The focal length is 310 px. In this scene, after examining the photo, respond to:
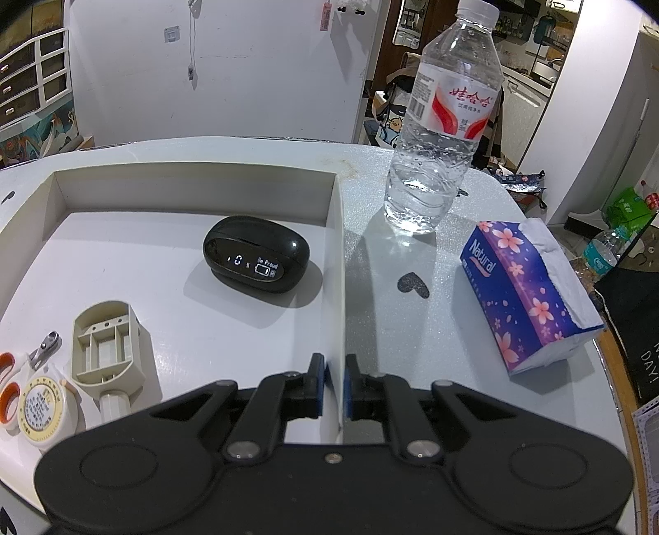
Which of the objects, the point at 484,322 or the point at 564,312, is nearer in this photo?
the point at 564,312

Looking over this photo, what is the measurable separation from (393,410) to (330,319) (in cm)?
9.7

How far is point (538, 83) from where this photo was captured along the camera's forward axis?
1137mm

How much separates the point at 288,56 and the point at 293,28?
10.1 cm

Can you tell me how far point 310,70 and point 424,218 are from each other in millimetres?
822

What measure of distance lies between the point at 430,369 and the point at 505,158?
185.6 centimetres

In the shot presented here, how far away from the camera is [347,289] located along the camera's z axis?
0.736 ft

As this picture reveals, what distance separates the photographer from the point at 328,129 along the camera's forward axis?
958 millimetres

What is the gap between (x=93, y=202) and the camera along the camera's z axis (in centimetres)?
23.2

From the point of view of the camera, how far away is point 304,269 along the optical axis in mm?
205

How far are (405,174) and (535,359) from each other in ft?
0.579

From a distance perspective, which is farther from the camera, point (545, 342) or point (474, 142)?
point (474, 142)

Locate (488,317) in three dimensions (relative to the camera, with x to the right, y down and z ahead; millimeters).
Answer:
(118, 25, 216)

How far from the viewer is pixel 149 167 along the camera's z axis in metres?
0.217

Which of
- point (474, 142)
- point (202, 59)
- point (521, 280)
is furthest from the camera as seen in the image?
point (202, 59)

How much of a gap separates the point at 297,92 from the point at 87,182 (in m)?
0.823

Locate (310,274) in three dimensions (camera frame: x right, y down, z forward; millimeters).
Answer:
(-19, -8, 225)

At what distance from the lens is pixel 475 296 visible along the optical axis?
0.238 m

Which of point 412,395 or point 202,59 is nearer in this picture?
point 412,395

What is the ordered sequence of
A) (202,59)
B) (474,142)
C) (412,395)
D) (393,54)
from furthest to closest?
(393,54)
(202,59)
(474,142)
(412,395)

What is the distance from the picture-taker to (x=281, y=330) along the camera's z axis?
7.53 inches

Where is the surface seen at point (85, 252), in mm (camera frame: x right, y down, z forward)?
(-220, -29, 202)

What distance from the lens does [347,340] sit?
0.198 meters
